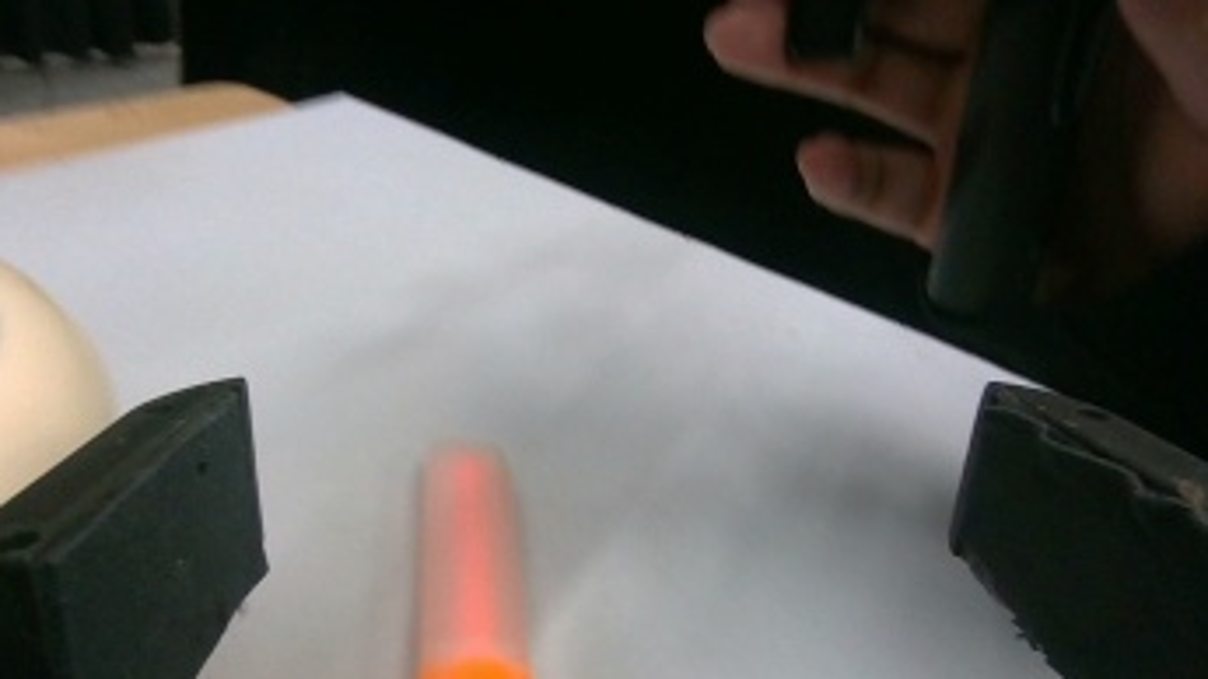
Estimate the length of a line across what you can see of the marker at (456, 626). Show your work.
Actual size: about 2.6 cm
Endpoints: (418, 626), (523, 626)
Size in pixels = 523 - 418 = 105 px
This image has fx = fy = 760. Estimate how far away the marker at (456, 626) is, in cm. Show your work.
Distance = focal length * actual size / size in pixels = 760 * 2.6 / 105 = 18.8 cm
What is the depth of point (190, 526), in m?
0.074
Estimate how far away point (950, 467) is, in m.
0.307
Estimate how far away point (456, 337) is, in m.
0.305
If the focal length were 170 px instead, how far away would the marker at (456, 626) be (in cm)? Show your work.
Distance = focal length * actual size / size in pixels = 170 * 2.6 / 105 = 4.2 cm
